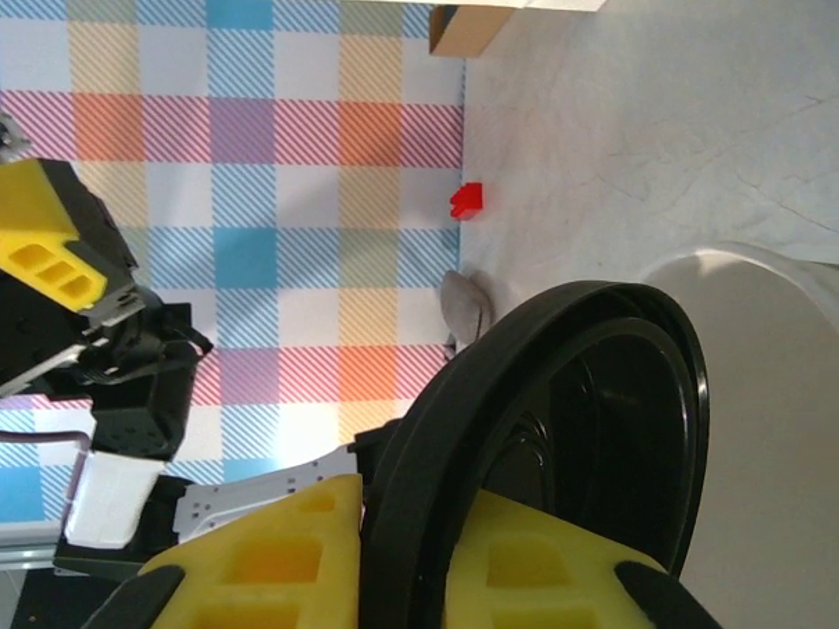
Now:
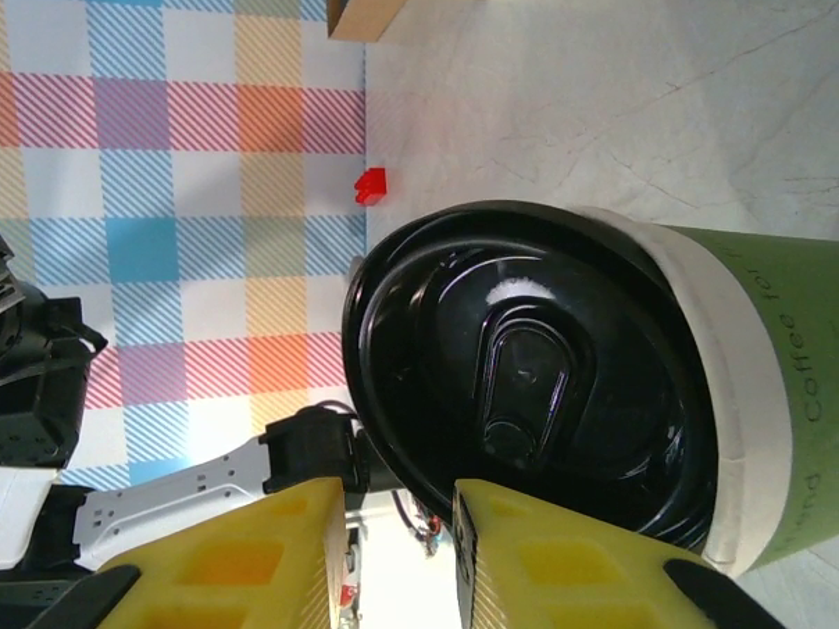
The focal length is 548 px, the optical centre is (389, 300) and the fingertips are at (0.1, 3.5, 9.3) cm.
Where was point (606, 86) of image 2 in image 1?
[731, 101]
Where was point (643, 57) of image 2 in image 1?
[778, 69]
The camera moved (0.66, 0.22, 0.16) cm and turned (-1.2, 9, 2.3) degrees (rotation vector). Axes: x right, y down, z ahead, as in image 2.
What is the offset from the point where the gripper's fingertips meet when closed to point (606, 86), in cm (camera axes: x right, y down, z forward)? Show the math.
Match in image 1: (731, 101)
Lens distortion: small, but the point shifts too little to triangulate reliably
Depth ≈ 26.6 cm
Right of the camera = (x - centre x) * depth / focal length = (606 - 389) * 26.6 / 548 = 10.5 cm
Down from the camera = (y - centre y) * depth / focal length = (86 - 300) * 26.6 / 548 = -10.4 cm
Offset = (right, down, depth) - fingertips = (10.5, -10.4, 26.6) - (0.1, 3.5, 9.3) = (10.4, -13.9, 17.3) cm
Between the fingers? no
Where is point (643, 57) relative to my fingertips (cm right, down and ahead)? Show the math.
Match in image 1: (778, 69)
Lens distortion: small, but the point shifts too little to triangulate reliably
Depth ≈ 24.1 cm
Right of the camera ≈ 11.3 cm
Down from the camera ≈ -10.8 cm
Offset = (right, down, depth) - fingertips = (11.3, -10.8, 24.1) - (0.1, 3.5, 9.3) = (11.2, -14.3, 14.8) cm
Between the fingers? no
